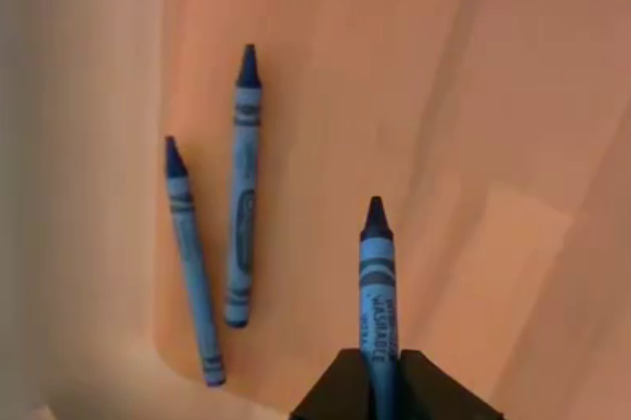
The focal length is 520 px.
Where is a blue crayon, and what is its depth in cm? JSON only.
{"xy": [179, 192], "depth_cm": 17.5}
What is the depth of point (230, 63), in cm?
16.3
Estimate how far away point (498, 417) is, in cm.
7.5
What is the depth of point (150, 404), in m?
0.204
